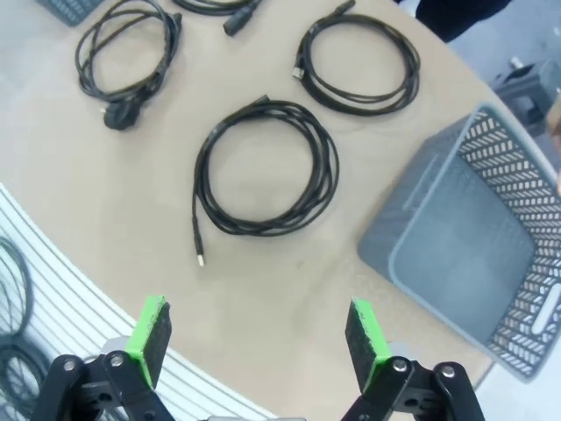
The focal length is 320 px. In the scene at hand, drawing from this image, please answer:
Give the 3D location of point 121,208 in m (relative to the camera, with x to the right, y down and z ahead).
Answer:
(-0.202, -0.013, 0.369)

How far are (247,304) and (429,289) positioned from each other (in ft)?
0.80

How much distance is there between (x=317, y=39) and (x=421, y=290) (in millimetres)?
369

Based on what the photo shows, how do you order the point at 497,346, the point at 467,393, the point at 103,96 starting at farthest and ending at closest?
1. the point at 497,346
2. the point at 103,96
3. the point at 467,393

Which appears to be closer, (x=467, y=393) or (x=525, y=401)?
(x=467, y=393)

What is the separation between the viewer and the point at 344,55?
1.273 ft

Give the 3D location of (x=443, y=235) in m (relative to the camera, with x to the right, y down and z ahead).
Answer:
(0.223, 0.023, 0.397)

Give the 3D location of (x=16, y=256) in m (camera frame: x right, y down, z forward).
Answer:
(-0.539, 0.078, 0.485)

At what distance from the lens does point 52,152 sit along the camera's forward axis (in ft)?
1.18

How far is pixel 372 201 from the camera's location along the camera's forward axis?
392mm

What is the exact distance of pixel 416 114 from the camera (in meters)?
0.40

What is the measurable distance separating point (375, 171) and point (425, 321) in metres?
0.22

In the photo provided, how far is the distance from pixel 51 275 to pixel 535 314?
2.731ft

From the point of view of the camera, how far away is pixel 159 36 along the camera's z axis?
0.37 meters

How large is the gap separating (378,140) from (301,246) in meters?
0.17

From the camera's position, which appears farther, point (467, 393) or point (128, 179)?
point (128, 179)

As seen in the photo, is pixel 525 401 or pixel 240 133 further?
pixel 525 401

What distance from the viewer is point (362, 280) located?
15.45 inches

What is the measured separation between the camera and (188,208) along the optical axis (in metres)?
0.38

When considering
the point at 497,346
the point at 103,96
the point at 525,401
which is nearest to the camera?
the point at 103,96

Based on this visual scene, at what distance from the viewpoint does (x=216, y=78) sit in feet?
1.23

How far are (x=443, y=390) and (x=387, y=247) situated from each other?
222 mm

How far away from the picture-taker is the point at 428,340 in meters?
0.40
